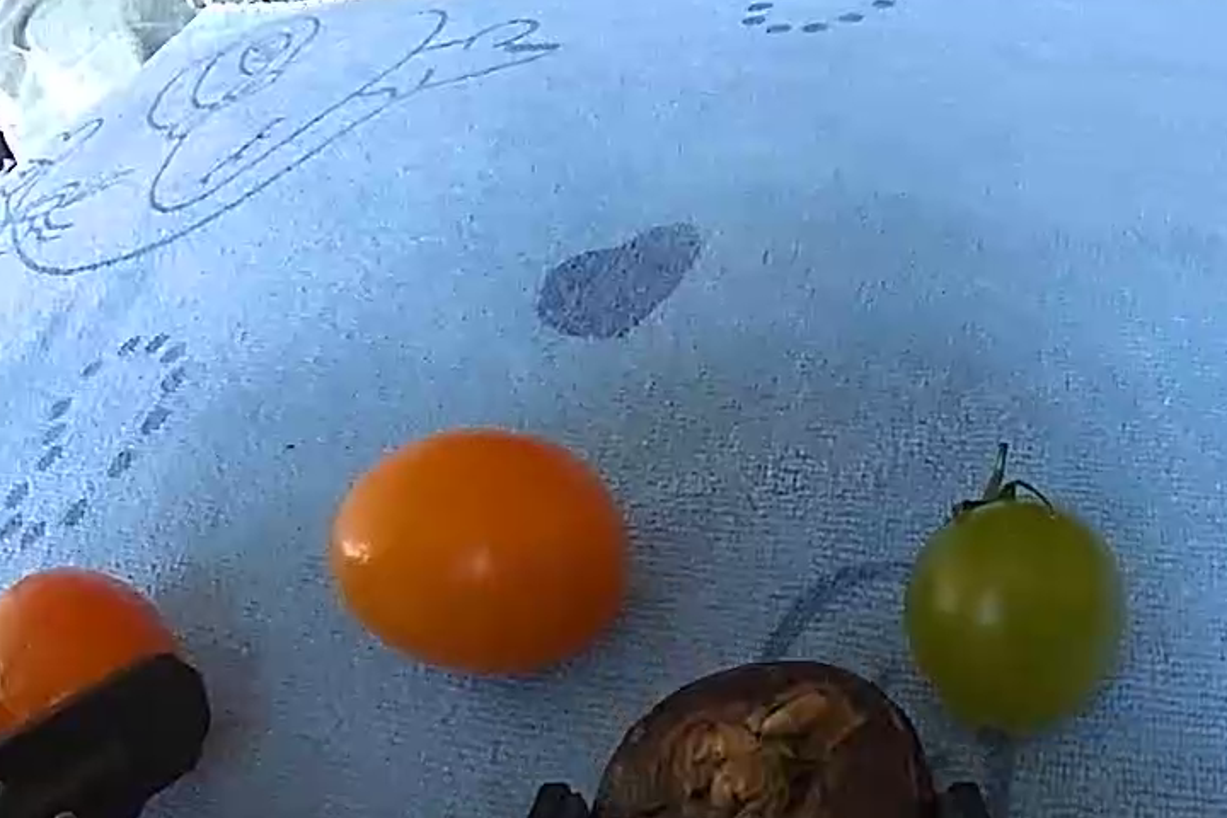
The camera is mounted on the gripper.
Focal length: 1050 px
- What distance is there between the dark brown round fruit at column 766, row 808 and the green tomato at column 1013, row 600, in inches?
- It's about 1.6 in.
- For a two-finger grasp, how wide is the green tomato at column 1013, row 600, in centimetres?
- About 2.8 cm across.
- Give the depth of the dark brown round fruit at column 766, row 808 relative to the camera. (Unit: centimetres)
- The dark brown round fruit at column 766, row 808 sits about 10.9 cm away.
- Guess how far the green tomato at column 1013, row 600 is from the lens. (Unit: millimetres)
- I'd say 123 mm.
